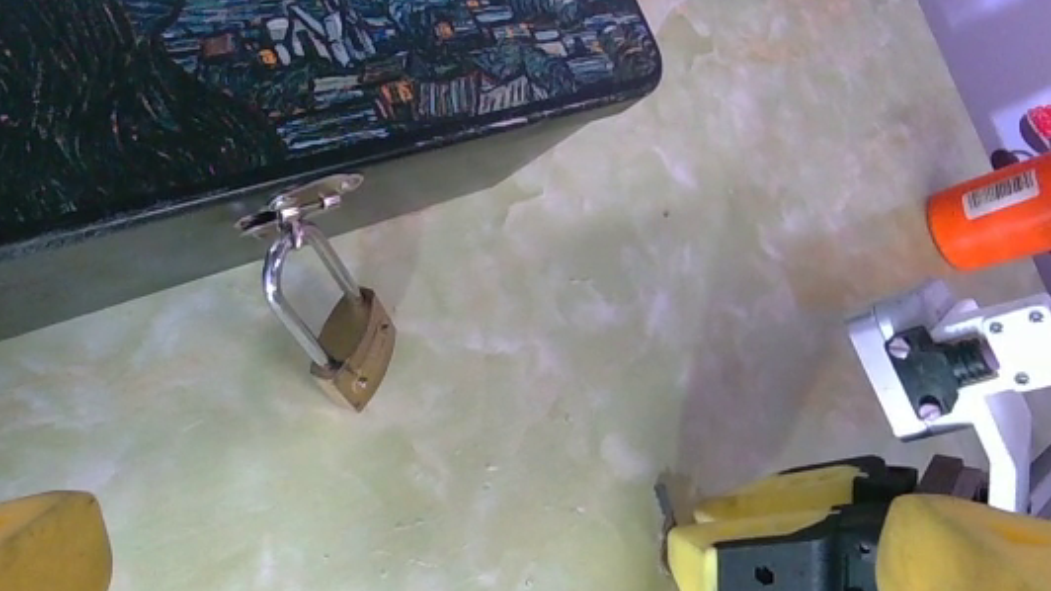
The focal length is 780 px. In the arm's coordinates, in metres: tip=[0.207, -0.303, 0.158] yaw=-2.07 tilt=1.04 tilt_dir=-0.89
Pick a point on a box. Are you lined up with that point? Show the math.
Box: pixel (147, 6)
Going straight down, the gripper lands at: (197, 531)
Offset right in the picture ≈ -0.047 m
Offset up in the picture ≈ 0.092 m
Picture right, in the arm's axes = (cos(yaw), sin(yaw)) = (cos(-2.07), sin(-2.07)) = (-0.479, -0.878)
Picture up, in the arm's axes = (-sin(yaw), cos(yaw)) = (0.878, -0.479)
Move = offset right · picture right + offset up · picture up = -0.047 · (-0.479, -0.878) + 0.092 · (0.878, -0.479) = (0.103, -0.003) m
New position = tip + move = (0.207, -0.303) + (0.103, -0.003) = (0.310, -0.306) m
Length of the move = √(0.103² + (-0.003)²) = 0.103 m
Lined up (within 0.02 m)? 0.103 ≥ 0.02, so no
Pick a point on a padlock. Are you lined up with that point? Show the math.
Padlock: pixel (352, 342)
Going straight down, the gripper lands at: (197, 531)
Offset right in the picture ≈ 0.028 m
Offset up in the picture ≈ 0.051 m
Picture right, in the arm's axes = (cos(yaw), sin(yaw)) = (cos(-2.07), sin(-2.07)) = (-0.479, -0.878)
Picture up, in the arm's axes = (-sin(yaw), cos(yaw)) = (0.878, -0.479)
Move = offset right · picture right + offset up · picture up = 0.028 · (-0.479, -0.878) + 0.051 · (0.878, -0.479) = (0.031, -0.049) m
New position = tip + move = (0.207, -0.303) + (0.031, -0.049) = (0.238, -0.352) m
Length of the move = √(0.031² + (-0.049)²) = 0.058 m
Lined up (within 0.02 m)? 0.058 ≥ 0.02, so no
